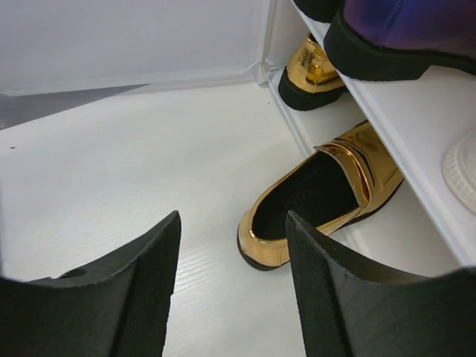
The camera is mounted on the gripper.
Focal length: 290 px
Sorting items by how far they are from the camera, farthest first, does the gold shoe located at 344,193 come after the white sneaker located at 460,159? no
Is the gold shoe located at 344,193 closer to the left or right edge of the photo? right
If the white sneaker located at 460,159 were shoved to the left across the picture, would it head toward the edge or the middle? the middle
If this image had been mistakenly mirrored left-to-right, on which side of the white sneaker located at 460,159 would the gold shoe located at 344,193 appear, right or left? right
